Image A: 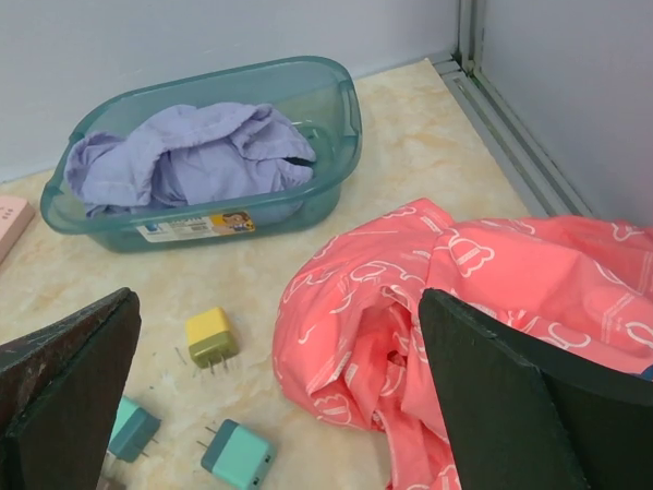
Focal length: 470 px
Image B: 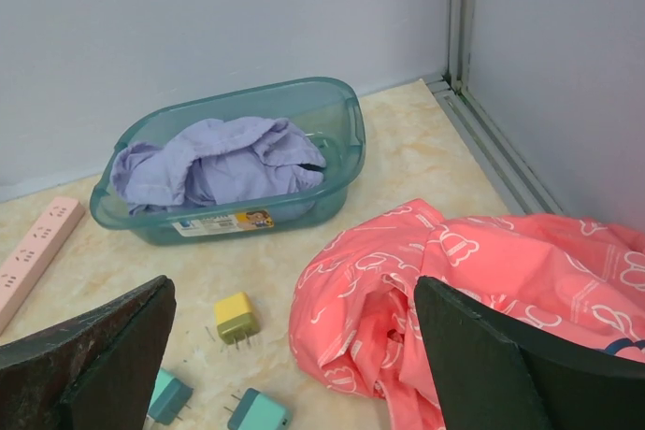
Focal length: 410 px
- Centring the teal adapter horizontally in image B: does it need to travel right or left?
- Right
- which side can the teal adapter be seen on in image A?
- Left
